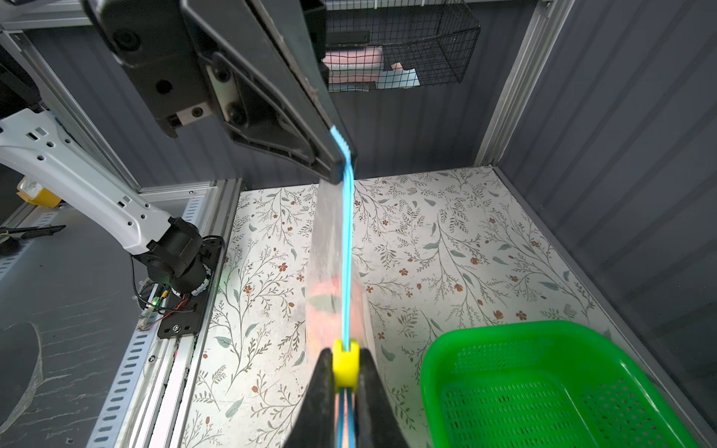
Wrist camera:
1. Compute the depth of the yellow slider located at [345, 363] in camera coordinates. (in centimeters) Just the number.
8.1
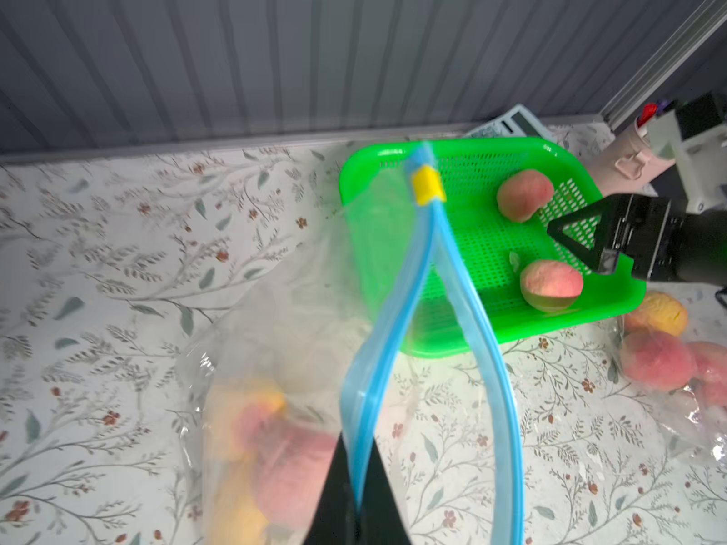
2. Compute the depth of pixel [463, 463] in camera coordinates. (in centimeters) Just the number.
36.1
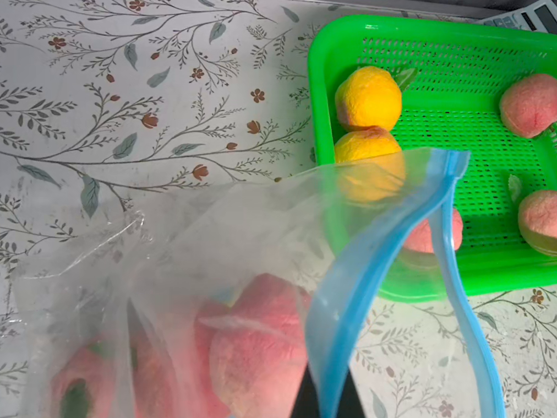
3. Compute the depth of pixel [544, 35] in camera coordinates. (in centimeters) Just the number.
37.7
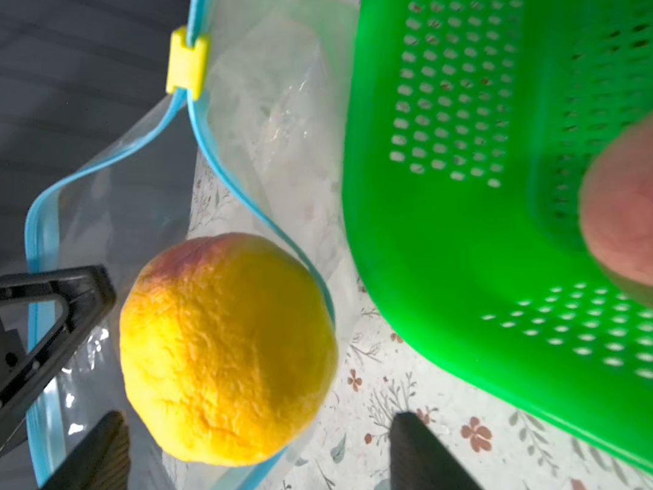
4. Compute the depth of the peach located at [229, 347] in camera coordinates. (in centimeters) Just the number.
11.9
